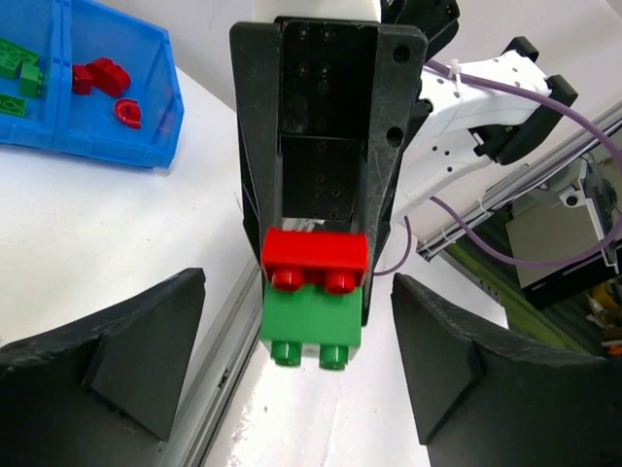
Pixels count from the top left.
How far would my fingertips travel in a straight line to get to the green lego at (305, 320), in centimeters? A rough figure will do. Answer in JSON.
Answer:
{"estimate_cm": 3}
